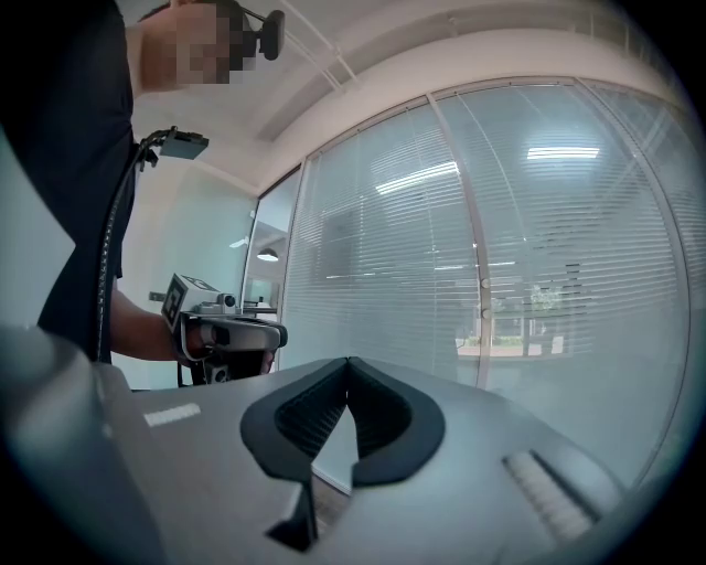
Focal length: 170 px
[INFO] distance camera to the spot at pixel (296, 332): 33.3 inches
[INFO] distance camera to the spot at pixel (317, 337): 30.1 inches
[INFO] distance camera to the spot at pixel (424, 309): 20.9 inches
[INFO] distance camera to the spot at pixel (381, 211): 26.9 inches
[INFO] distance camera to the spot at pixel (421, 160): 23.7 inches
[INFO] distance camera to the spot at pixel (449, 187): 20.6 inches
